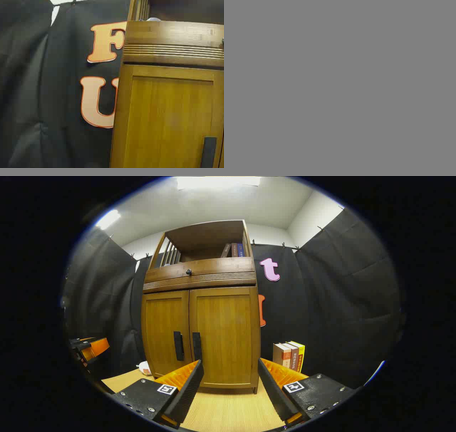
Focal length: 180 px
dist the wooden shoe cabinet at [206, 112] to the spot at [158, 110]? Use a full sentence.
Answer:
A straight line from the wooden shoe cabinet at [206, 112] to the spot at [158, 110] would be 12.7cm long.
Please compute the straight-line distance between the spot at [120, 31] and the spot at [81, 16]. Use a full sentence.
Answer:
The direct distance between the spot at [120, 31] and the spot at [81, 16] works out to 34.9cm.
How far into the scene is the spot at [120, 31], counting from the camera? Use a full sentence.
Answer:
Seen from the camera, the spot at [120, 31] lies at a depth of 113.2cm.
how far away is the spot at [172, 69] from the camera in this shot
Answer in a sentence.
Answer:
The distance between the camera and the spot at [172, 69] comes out to 47.1cm.
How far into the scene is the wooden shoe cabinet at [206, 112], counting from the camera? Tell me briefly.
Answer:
The wooden shoe cabinet at [206, 112] sits 41.6cm from the camera.
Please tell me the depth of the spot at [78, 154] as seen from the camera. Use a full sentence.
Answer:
Seen from the camera, the spot at [78, 154] lies at a depth of 104.4cm.
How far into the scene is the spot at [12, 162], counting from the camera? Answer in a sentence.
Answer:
The distance between the camera and the spot at [12, 162] comes out to 80.7cm.
